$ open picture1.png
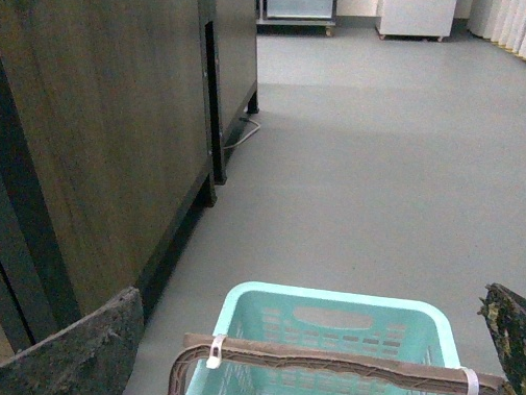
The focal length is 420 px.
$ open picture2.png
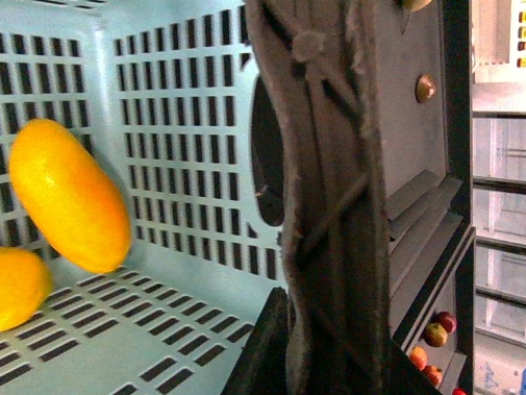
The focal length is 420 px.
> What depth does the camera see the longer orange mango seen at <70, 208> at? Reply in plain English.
28.1 centimetres, roughly.
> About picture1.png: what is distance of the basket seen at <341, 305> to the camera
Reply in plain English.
I'd say 54.0 centimetres.
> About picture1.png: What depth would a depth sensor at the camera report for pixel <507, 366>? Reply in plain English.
Depth: 8.8 centimetres.
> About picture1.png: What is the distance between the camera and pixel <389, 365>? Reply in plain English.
Roughly 31.6 centimetres.
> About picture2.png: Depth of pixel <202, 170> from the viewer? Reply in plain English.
It's 29.9 centimetres away.
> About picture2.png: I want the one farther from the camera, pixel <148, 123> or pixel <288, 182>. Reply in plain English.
My answer is pixel <148, 123>.
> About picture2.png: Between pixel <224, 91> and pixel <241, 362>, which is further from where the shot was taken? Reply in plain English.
Pixel <224, 91>, by depth.
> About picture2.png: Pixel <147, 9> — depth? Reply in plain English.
27.8 centimetres.
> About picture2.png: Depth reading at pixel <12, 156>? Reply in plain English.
Pixel <12, 156> sits about 27.3 centimetres away.
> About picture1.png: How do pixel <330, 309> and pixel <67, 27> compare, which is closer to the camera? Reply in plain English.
Closer: pixel <67, 27>
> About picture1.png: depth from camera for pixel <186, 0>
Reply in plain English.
Pixel <186, 0> sits about 88.6 centimetres away.
